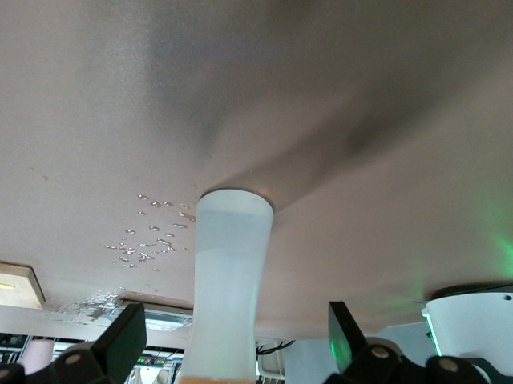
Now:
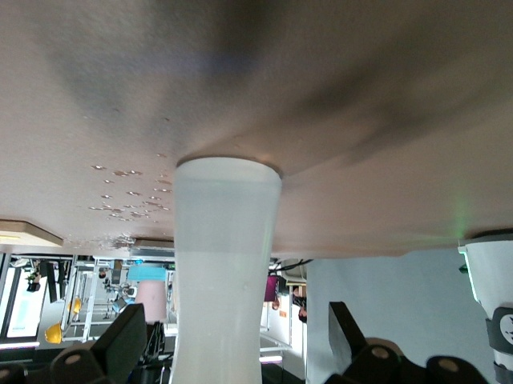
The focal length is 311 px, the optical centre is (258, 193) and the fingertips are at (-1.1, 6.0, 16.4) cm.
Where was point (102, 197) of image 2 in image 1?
[125, 231]
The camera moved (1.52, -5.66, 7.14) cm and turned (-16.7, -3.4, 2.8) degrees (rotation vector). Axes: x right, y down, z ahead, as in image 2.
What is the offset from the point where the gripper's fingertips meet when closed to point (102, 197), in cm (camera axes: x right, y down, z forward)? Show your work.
Same point in image 1: (125, 231)
Lens distortion: small
Corrected for the turn = (125, 231) rotated by (16.7, 3.4, -2.8) degrees = (146, 146)
Shift in y = 146 − 197 = -51 px
Pixels from centre = 146 − 193 = -47 px
Depth = (focal length × move down − pixels from centre × move ahead) / shift = (311 × (-5.66) − (-47) × 7.14) / (-51) = (-1760.26 − (-335.58)) / (-51) = -1424.68 / (-51) = 27.9 cm
Right of the camera ≈ -14.2 cm
Down from the camera ≈ 0.4 cm
From the fingertips = (right, down, depth) − fingertips = (-14.2, 0.4, 27.9) − (-1.1, 6.0, 16.4) = (-13.1, -5.6, 11.5) cm
Would the fingertips close on that exact spot? no
